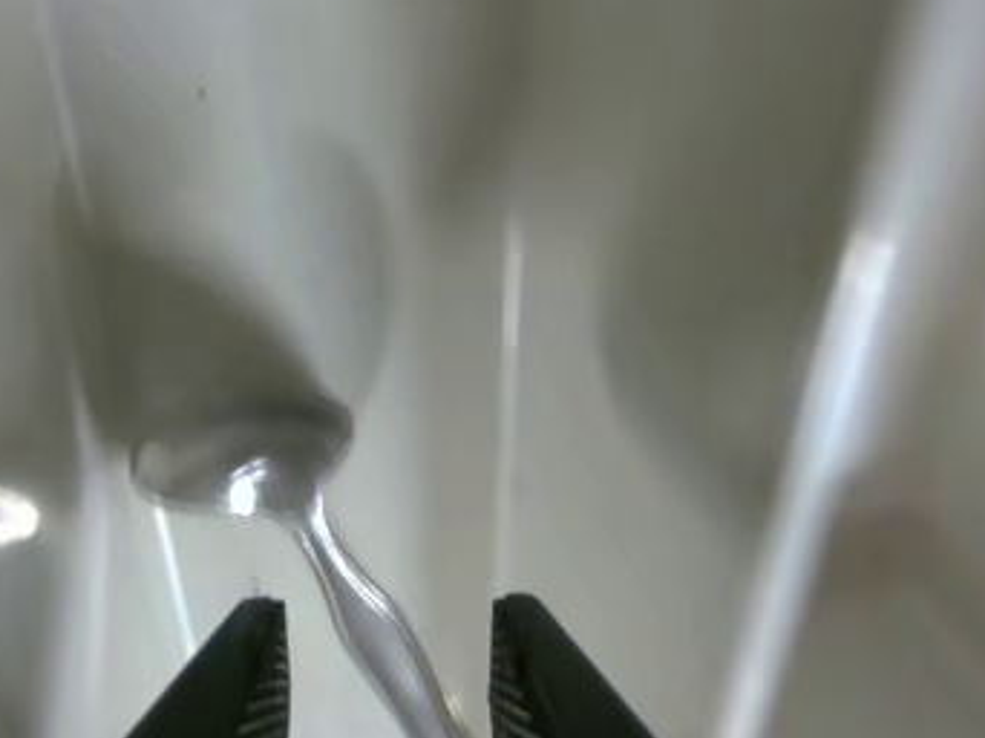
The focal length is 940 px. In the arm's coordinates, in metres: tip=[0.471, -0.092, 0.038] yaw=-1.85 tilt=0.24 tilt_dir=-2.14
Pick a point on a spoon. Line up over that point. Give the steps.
Spoon: pixel (252, 462)
Going straight down, the gripper lands at: (325, 416)
Offset right in the picture ≈ -0.011 m
Offset up in the picture ≈ -0.006 m
Picture right, in the arm's axes = (cos(yaw), sin(yaw)) = (cos(-1.85), sin(-1.85)) = (-0.276, -0.961)
Picture up, in the arm's axes = (-sin(yaw), cos(yaw)) = (0.961, -0.276)
Move = offset right · picture right + offset up · picture up = -0.011 · (-0.276, -0.961) + (-0.006) · (0.961, -0.276) = (-0.003, 0.012) m
Target = tip + move = (0.471, -0.092) + (-0.003, 0.012) = (0.468, -0.080) m
Distance to move = √((-0.003)² + 0.012²) = 0.012 m
Already lined up (within 0.02 m)? 0.012 < 0.02, so yes
